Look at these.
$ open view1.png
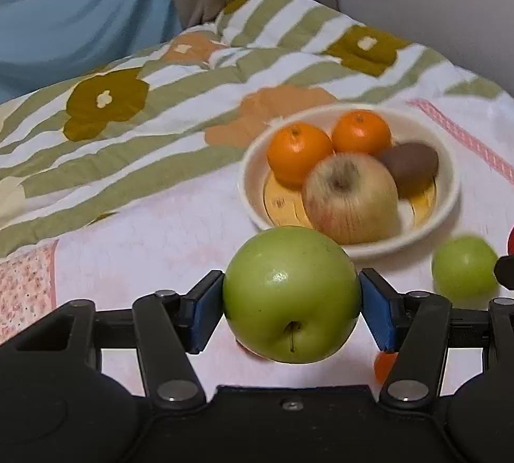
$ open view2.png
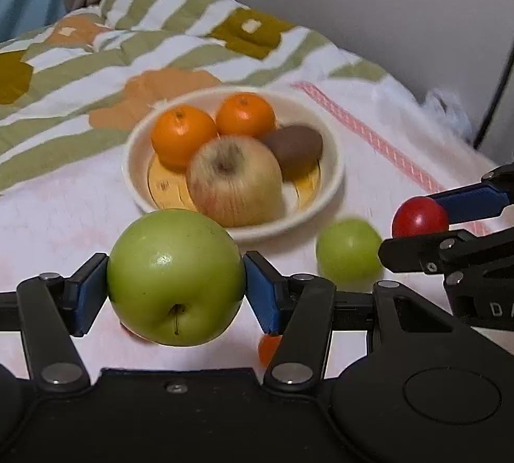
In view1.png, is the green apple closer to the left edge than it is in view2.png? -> no
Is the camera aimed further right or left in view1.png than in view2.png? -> left
